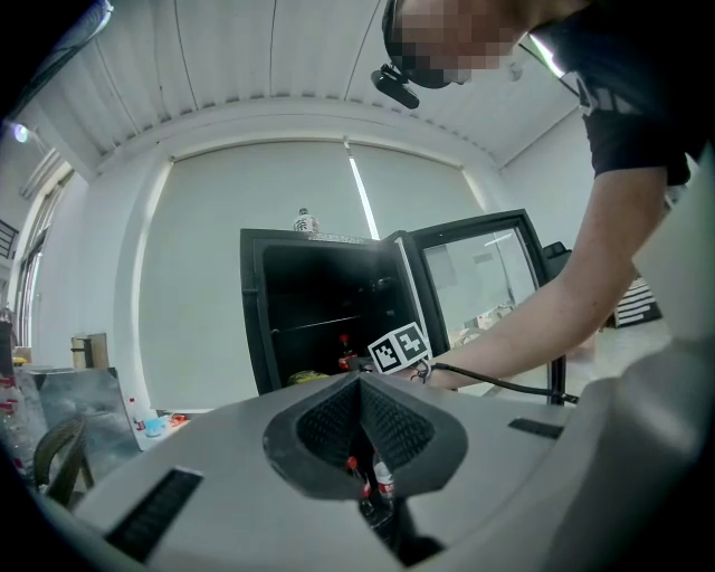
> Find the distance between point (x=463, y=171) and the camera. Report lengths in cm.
211.1
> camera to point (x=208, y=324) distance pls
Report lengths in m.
0.827
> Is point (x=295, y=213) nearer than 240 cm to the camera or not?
yes
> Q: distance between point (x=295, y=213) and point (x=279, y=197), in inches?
8.3
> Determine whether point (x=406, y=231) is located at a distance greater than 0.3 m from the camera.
yes
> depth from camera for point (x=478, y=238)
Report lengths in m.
0.410
